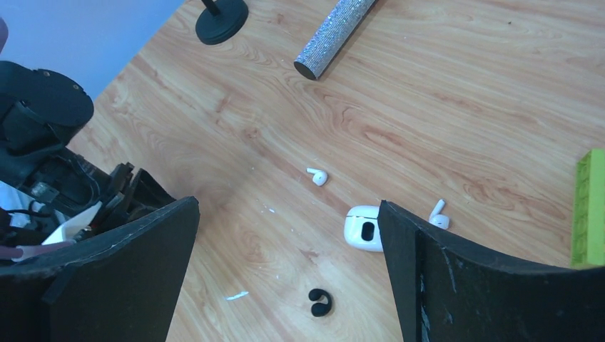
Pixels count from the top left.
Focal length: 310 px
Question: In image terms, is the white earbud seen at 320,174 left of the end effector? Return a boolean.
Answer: False

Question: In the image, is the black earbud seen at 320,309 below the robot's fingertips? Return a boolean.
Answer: True.

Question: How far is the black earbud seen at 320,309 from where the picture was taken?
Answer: 30.0 centimetres.

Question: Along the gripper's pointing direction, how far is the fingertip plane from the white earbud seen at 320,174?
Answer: 14.3 centimetres.

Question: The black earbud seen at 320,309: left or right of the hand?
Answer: Right.

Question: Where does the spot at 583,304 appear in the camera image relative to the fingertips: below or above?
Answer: Below.

